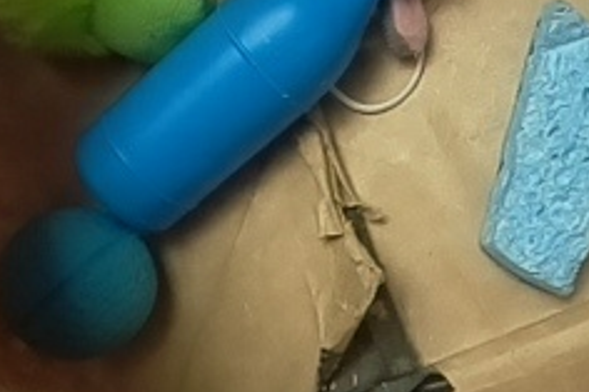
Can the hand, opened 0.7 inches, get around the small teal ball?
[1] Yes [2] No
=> 2
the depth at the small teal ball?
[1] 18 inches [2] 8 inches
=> 2
